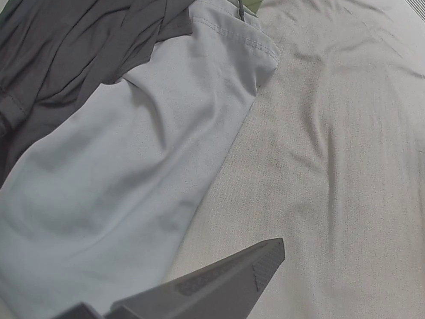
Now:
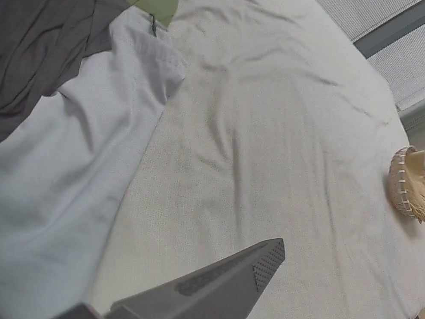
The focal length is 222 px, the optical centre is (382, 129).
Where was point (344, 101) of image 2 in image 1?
out of view
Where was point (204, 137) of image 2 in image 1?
[299, 132]
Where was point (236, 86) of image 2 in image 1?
[331, 77]
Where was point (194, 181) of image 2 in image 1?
[286, 181]
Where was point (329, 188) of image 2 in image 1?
[422, 192]
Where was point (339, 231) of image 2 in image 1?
out of view
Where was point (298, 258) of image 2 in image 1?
[385, 268]
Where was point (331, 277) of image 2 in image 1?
[417, 289]
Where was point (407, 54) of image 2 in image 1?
out of view
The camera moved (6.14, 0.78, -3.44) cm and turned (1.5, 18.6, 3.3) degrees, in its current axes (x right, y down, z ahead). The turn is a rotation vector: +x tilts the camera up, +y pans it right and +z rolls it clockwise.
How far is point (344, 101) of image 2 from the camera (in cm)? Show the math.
In image 1: out of view, so can't triangulate
Depth by eye ≈ 79.7 cm
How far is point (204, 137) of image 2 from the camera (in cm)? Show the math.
In image 1: (299, 132)
Lens distortion: too large to triangulate
Depth by eye ≈ 26.6 cm
